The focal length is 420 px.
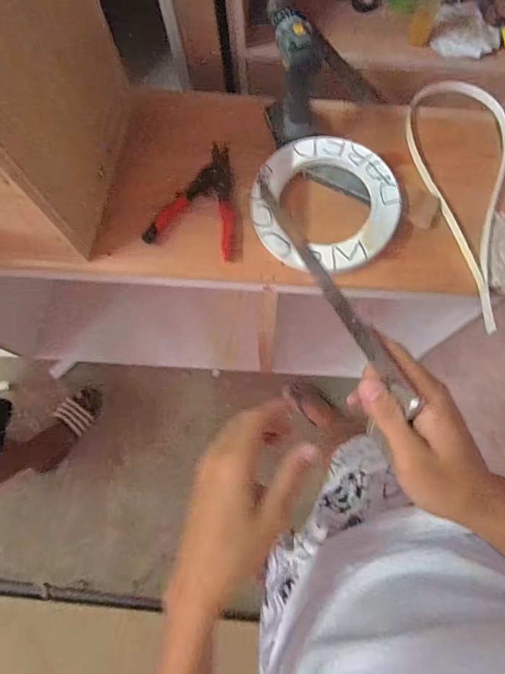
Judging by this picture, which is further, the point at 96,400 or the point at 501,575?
the point at 96,400

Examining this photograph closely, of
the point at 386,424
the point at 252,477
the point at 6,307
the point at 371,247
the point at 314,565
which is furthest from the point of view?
the point at 6,307

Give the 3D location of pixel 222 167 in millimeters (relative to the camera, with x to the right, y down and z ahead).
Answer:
(-49, -309, 698)

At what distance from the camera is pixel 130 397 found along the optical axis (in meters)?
1.542

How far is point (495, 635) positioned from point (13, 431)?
4.743 feet

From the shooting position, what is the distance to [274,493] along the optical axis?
380 mm

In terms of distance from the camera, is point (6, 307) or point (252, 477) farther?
point (6, 307)

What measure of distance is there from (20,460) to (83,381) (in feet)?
0.914

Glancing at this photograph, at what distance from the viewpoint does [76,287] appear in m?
1.545

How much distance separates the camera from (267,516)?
374 millimetres

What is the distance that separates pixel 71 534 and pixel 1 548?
195 millimetres

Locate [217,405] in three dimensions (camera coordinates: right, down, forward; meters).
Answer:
(-0.099, 0.189, 1.457)

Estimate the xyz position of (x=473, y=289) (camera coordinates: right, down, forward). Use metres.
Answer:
(0.369, -0.087, 0.653)

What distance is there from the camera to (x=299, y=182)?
0.683 meters

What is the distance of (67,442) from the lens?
59.71 inches

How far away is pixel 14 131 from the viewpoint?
54.9 cm

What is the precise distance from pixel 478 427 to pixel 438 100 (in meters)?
1.119

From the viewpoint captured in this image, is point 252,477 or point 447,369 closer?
point 252,477

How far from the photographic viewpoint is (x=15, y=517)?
1.534m

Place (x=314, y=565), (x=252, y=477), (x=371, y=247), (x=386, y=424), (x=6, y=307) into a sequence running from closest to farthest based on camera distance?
(x=386, y=424)
(x=252, y=477)
(x=314, y=565)
(x=371, y=247)
(x=6, y=307)

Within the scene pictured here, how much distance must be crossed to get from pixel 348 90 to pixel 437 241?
0.444m

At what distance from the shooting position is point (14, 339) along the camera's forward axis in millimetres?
1484

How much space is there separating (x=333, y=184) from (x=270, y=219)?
0.435 feet
